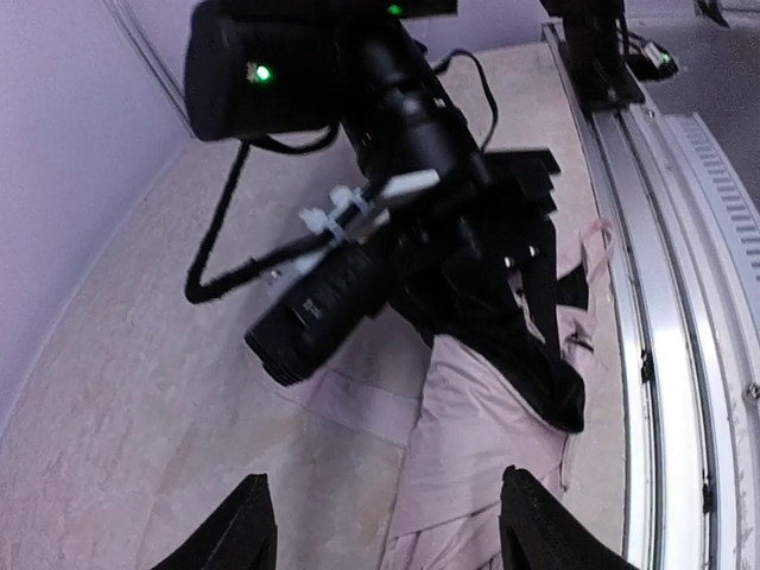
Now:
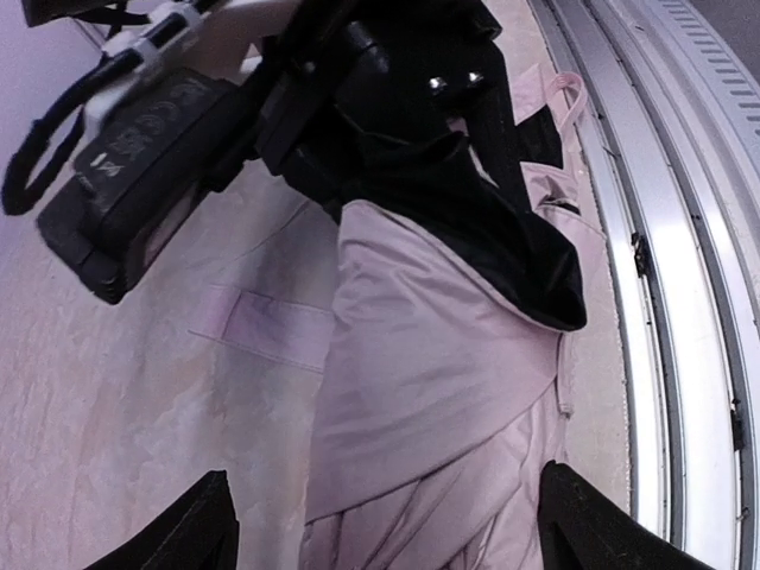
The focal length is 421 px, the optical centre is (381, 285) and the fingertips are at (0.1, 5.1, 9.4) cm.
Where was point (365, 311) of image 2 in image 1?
[447, 410]
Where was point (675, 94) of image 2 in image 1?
[689, 230]
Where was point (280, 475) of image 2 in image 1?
[361, 516]
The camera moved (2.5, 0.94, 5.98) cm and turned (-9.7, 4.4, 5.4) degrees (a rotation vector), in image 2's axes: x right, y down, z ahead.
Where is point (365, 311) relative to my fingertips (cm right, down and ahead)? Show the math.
Match in image 1: (447, 410)
Lens distortion: too large to triangulate
Depth ≈ 9.7 cm
Right of the camera = (x - centre x) × depth / focal length = (365 - 381) × 9.7 / 421 = -0.4 cm
Down from the camera = (y - centre y) × depth / focal length = (311 - 285) × 9.7 / 421 = 0.6 cm
From the fingertips = (right, down, depth) - fingertips = (-0.4, 0.6, 9.7) - (0.1, 5.1, 9.4) = (-0.5, -4.5, 0.3) cm
Is that point where the fingertips would close? no
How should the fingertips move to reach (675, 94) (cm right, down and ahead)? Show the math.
Match in image 1: (689, 230)
Lens distortion: too large to triangulate
Depth ≈ 17.5 cm
Right of the camera ≈ 16.2 cm
Down from the camera ≈ -10.6 cm
From the fingertips = (right, down, depth) - fingertips = (16.2, -10.6, 17.5) - (0.1, 5.1, 9.4) = (16.1, -15.7, 8.1) cm
Is that point where the fingertips would close? no
